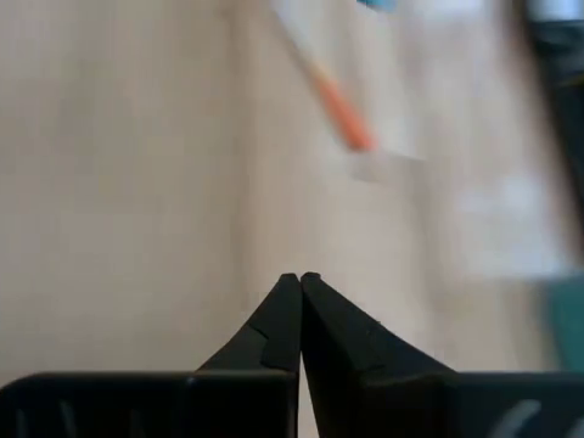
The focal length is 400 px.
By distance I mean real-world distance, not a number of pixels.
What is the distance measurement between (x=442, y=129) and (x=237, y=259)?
7.98 inches

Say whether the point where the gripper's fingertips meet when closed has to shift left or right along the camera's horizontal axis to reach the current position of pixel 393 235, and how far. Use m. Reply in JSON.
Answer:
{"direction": "right", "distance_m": 0.053}

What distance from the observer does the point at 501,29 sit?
43.1 centimetres

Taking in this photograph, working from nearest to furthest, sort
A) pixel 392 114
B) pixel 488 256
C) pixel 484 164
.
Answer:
1. pixel 392 114
2. pixel 488 256
3. pixel 484 164

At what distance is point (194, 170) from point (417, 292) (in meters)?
0.14

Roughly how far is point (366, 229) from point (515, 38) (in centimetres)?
37.4

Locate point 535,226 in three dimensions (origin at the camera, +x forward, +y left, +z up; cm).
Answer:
(34.2, -20.4, -0.7)

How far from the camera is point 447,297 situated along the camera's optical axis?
0.24 metres

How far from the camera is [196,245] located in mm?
149

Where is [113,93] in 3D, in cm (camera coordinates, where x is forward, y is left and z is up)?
(14.5, 6.7, 4.8)

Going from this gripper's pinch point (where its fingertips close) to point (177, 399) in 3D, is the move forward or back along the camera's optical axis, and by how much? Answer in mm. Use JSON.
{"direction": "back", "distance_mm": 75}

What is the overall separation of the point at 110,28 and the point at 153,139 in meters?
0.05

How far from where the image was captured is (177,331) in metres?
0.14

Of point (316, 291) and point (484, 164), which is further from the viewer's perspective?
point (484, 164)

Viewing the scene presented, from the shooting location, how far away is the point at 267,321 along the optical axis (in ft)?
0.25

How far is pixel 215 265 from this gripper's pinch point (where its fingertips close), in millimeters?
54

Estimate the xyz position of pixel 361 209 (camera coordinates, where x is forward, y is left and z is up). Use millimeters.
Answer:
(213, -37, 5)

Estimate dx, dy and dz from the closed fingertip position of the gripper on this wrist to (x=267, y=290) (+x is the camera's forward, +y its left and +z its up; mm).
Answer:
(53, 14, -10)

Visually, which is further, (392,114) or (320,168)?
(392,114)

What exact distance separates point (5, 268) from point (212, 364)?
3.46 inches

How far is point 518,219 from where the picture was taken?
32.7 centimetres

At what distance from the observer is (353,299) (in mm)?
191

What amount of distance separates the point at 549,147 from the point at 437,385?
45.7 centimetres

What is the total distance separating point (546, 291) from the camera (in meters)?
0.32

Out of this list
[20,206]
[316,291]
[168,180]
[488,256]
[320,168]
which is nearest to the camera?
[316,291]

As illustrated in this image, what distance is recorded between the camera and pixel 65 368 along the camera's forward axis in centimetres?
11.2

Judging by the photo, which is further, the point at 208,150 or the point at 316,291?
the point at 208,150
